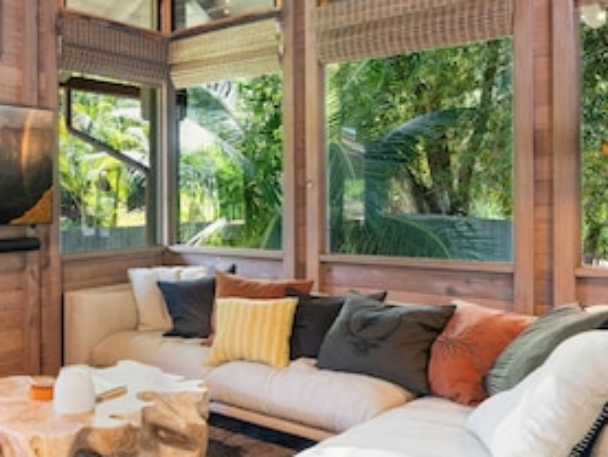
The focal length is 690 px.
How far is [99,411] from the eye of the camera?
2574 millimetres

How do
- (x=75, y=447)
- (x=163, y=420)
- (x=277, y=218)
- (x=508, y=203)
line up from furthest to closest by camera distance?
(x=277, y=218)
(x=508, y=203)
(x=163, y=420)
(x=75, y=447)

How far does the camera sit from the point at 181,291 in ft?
14.2

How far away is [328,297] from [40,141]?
200cm

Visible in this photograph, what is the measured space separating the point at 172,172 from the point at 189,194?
8.9 inches

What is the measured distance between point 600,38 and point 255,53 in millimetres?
2015

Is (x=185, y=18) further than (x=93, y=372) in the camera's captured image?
Yes

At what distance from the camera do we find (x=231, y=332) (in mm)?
3809

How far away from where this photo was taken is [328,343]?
11.9ft

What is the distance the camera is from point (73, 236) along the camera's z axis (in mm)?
4531

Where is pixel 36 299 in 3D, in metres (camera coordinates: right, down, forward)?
(-1.71, 0.47, 4.17)

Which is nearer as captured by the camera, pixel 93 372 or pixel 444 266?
pixel 93 372

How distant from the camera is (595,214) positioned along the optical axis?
3829mm

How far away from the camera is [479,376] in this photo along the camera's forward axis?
10.7 ft

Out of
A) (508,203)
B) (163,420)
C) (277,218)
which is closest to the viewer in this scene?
(163,420)

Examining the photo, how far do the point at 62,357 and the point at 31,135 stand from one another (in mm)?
1468

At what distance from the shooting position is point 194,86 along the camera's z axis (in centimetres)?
514

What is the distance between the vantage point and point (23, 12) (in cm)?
403

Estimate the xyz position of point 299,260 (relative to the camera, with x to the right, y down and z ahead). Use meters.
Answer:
(-0.05, 0.21, 4.62)

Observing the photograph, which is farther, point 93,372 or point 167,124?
point 167,124

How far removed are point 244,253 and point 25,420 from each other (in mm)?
2586

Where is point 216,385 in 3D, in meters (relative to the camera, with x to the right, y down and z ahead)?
(-0.48, 0.83, 3.65)

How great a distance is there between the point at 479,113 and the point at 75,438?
286 centimetres
